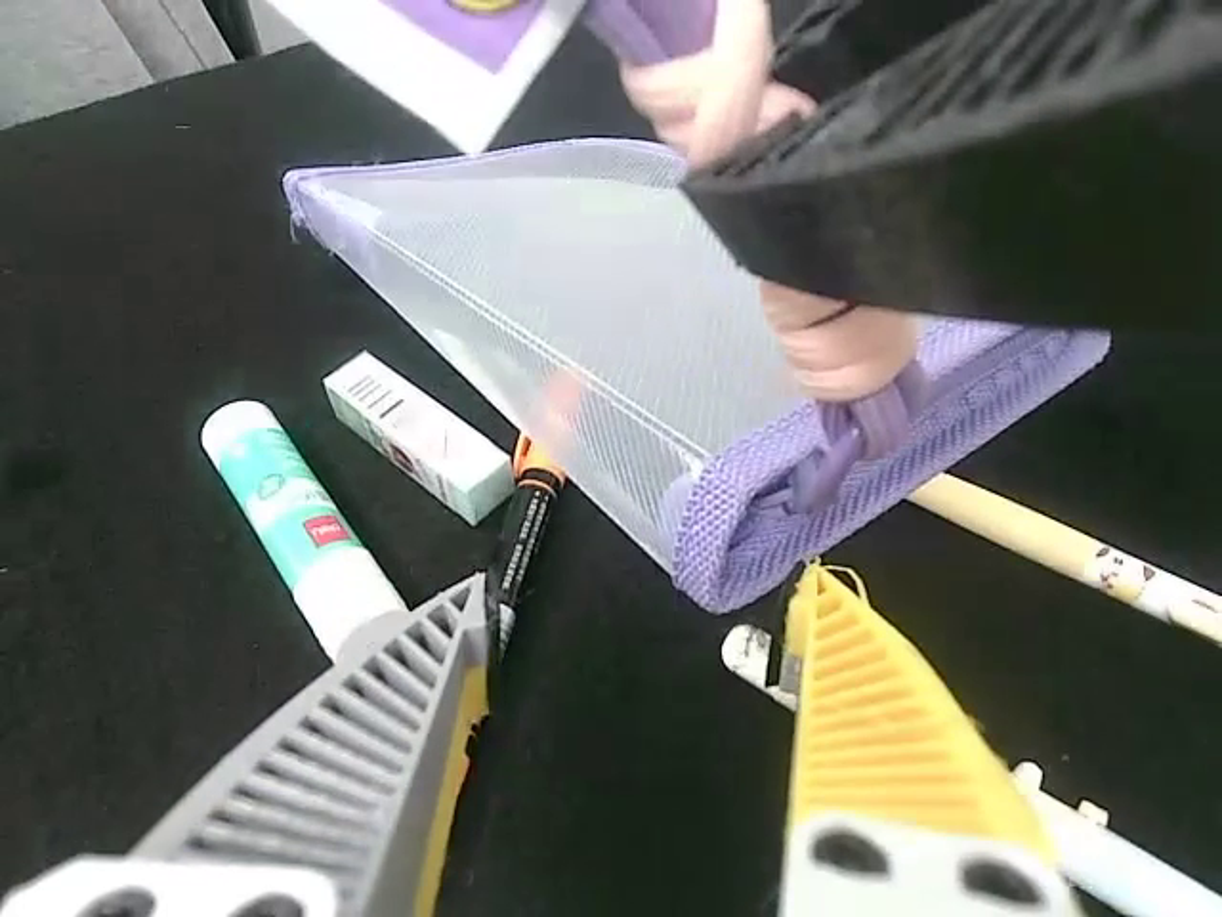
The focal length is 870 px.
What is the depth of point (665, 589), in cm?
21.9
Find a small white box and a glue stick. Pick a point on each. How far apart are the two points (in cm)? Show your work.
Small white box: pixel (417, 436), depth ≈ 22.6 cm
Glue stick: pixel (289, 512), depth ≈ 20.8 cm
Gap in the image plane ≈ 3.3 cm
Depth gap = 22.6 - 20.8 = 1.8 cm
Straight-line distance = √(gap in the image plane² + depth gap²) = √(3.3² + 1.8²) = 3.8 cm
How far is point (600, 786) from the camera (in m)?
0.19
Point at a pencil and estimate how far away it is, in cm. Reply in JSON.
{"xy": [1051, 545], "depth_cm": 21.8}
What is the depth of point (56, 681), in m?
0.21
